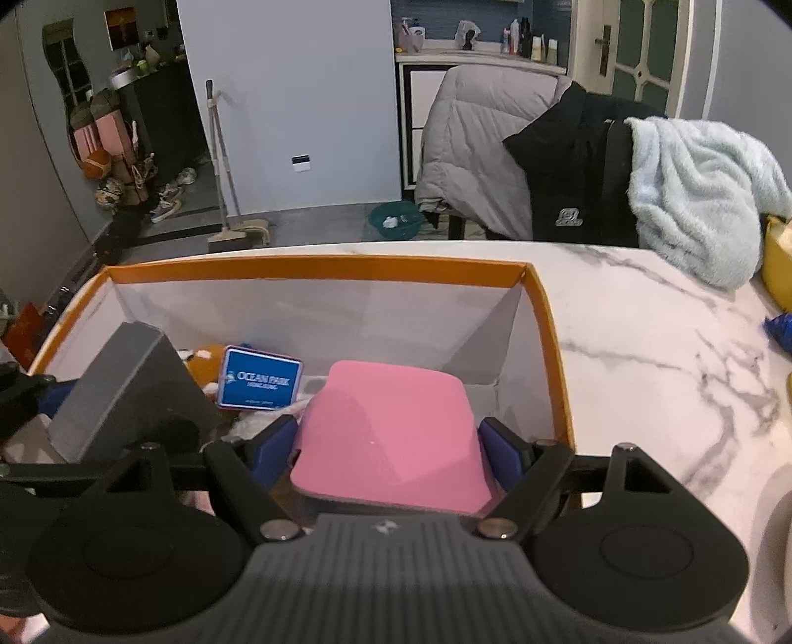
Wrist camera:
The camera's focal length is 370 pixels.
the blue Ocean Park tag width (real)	3.7 centimeters
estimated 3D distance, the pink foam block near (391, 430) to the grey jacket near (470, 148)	68.4 centimeters
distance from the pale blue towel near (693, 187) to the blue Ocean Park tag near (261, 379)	54.0 centimeters
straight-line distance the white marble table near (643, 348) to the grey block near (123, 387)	38.0 centimeters
